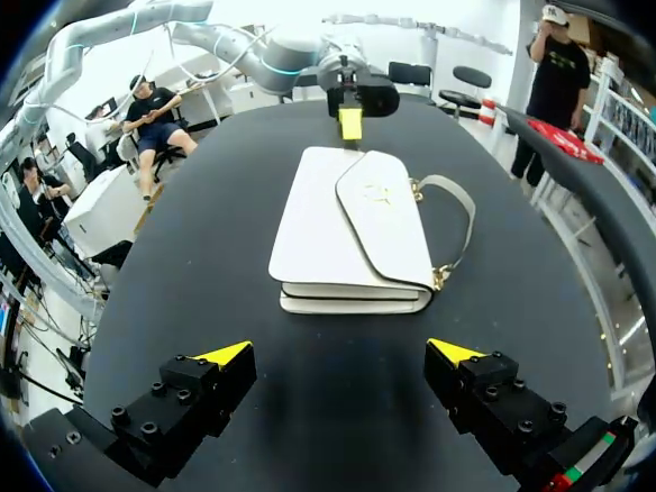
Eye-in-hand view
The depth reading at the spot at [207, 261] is 260 millimeters.
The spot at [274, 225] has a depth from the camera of 291 millimeters.
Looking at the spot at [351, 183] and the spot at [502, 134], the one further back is the spot at [502, 134].
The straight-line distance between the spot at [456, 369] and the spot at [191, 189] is 446 millimeters.
